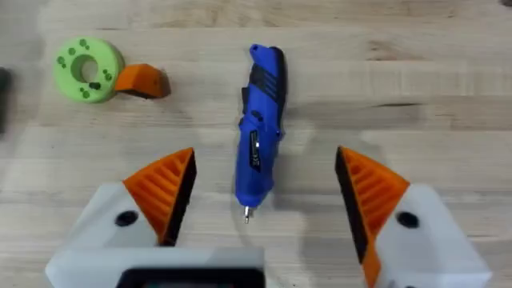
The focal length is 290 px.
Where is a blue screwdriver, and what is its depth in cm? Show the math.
Location: (260, 137)
Endpoints: (252, 209), (268, 46)
Size in pixels = √((268 - 252)² + (209 - 46)²) = 164 px
Real size ≈ 20.3 cm
Distance = focal length × real size / size in pixels = 290 × 20.3 / 164 = 35.9 cm
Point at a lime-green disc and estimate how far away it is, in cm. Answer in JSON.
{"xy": [86, 68], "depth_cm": 40.5}
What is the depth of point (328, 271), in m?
0.40
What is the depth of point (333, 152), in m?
0.39
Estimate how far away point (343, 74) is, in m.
0.39
